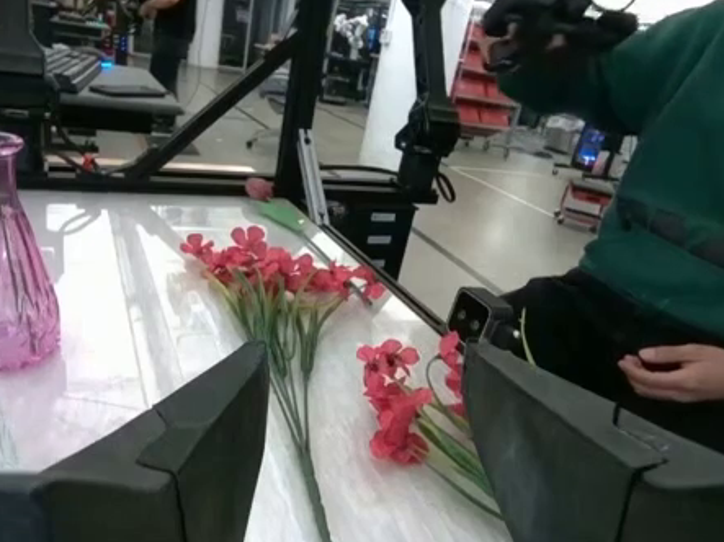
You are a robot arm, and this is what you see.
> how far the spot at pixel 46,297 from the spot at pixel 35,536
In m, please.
My estimate is 0.367 m.
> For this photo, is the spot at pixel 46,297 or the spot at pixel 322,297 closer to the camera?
The spot at pixel 46,297 is nearer the lens.
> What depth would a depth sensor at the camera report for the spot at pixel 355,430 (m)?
Estimated at 0.368 m.
